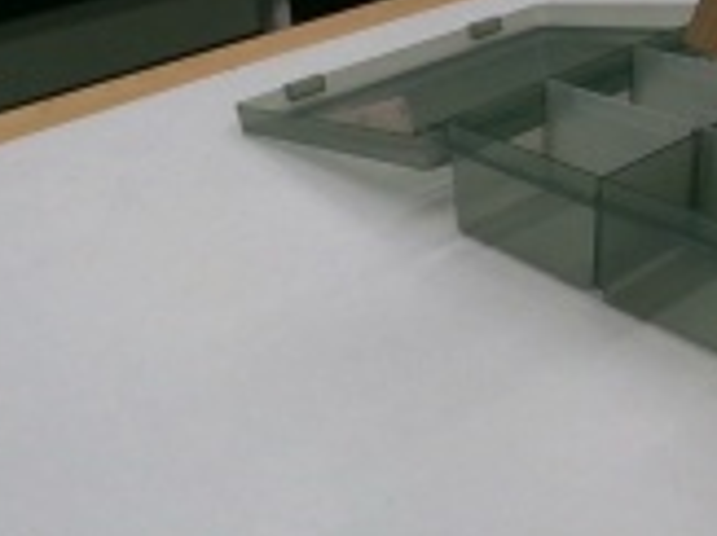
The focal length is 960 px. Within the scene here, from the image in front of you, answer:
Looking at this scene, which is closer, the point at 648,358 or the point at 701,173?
the point at 648,358

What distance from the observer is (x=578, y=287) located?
11.69 inches

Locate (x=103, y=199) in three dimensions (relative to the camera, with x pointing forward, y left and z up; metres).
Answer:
(0.383, 0.102, 0.027)

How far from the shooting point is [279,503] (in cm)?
22.7

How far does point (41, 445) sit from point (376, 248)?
0.132 meters

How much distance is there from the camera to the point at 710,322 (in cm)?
26.1

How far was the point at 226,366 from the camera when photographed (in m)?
0.277

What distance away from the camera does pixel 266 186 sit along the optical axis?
38.2 cm

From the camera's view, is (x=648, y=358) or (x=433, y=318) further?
(x=433, y=318)

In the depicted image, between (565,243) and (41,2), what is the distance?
5.648 feet

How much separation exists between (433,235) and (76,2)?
65.08 inches

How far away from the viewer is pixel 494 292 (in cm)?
30.2

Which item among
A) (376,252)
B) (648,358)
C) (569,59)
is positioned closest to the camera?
(648,358)

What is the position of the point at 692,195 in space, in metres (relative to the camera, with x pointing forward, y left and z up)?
(0.297, -0.104, 0.023)

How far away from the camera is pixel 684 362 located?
0.261 metres

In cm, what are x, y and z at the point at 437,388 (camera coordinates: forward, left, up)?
(26.1, -2.2, -3.3)

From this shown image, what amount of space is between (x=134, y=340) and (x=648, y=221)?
0.156m

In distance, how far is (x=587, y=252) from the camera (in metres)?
0.288

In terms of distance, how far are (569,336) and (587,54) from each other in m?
0.237

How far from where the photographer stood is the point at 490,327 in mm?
284

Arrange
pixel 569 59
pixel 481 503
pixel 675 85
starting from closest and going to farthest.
1. pixel 481 503
2. pixel 675 85
3. pixel 569 59

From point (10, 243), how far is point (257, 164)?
104 millimetres

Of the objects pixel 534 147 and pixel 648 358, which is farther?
pixel 534 147
